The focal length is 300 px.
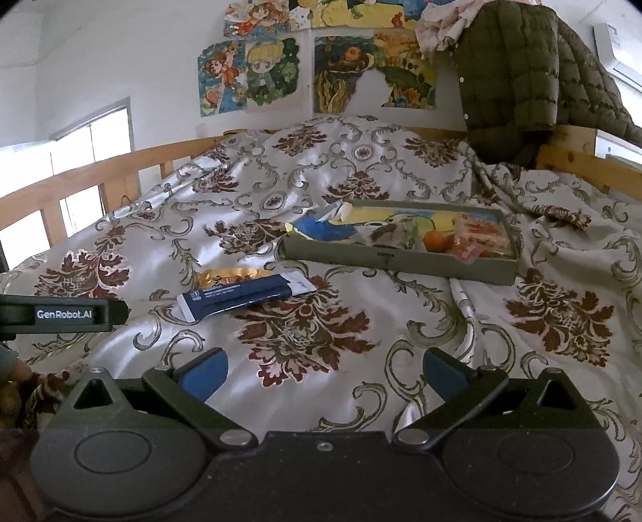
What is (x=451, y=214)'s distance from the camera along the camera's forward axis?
0.58 meters

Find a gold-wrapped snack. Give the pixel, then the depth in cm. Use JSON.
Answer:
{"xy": [225, 277], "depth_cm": 37.2}

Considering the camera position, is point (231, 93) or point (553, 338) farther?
point (231, 93)

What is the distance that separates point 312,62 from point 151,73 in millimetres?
882

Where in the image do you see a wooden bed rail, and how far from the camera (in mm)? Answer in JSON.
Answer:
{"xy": [100, 172], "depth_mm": 544}

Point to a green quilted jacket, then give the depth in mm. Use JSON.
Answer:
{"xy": [524, 79], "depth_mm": 595}

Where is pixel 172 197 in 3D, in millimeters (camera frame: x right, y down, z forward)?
(-326, -143, 599)

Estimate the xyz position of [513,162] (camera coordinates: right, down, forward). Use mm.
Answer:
(588, -311, 757)

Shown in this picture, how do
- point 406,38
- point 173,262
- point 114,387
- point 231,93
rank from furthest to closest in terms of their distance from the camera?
point 231,93 → point 406,38 → point 173,262 → point 114,387

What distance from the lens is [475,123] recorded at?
87.3cm

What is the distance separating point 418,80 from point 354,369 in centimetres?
128.3

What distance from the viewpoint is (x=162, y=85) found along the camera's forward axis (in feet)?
4.05

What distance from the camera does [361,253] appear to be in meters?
0.42

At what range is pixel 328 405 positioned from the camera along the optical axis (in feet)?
0.73

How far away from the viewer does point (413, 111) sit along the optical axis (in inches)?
45.86

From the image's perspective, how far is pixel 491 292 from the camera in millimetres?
338

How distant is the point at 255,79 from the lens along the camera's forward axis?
1.19 meters

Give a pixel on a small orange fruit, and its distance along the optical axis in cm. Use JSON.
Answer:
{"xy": [434, 241], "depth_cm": 39.2}

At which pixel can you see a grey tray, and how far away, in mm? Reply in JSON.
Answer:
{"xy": [403, 265], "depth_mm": 406}

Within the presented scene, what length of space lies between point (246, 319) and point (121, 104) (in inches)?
68.99

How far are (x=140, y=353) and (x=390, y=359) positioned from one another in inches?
9.32

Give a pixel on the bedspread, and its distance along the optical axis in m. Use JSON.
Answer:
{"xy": [306, 334], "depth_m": 0.313}
